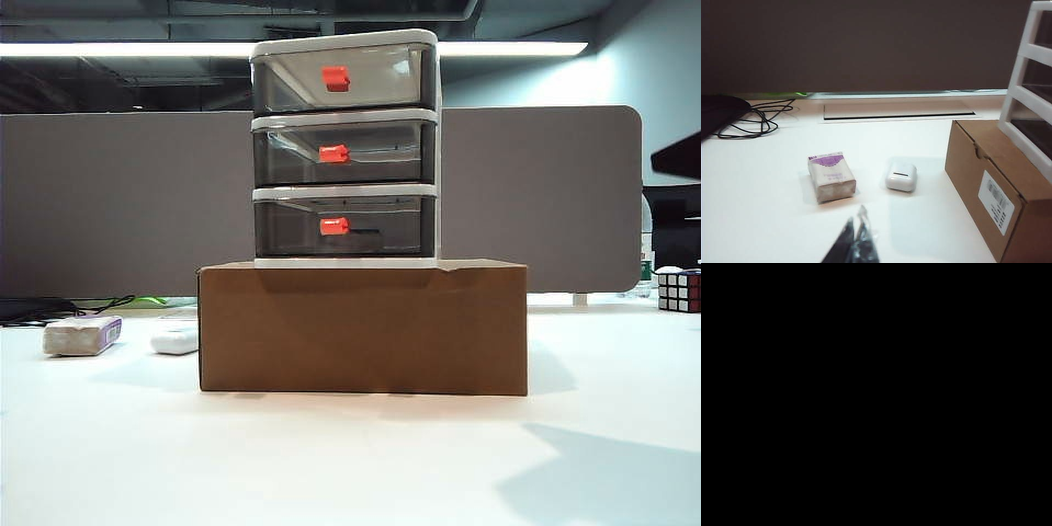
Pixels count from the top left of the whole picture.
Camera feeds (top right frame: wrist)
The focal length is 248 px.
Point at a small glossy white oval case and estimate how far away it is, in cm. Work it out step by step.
Position in the image: (901, 175)
Opposite edges: (887, 174), (916, 178)
Size in pixels = √((916 − 887)² + (178 − 174)²) = 29 px
Actual size ≈ 4.2 cm
Depth = focal length × actual size ÷ size in pixels = 248 × 4.2 ÷ 29 = 35.9 cm
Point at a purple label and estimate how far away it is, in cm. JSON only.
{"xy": [831, 176], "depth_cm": 33.5}
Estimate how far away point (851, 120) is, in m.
0.556
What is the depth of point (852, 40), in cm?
59.6
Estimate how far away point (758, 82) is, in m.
0.612
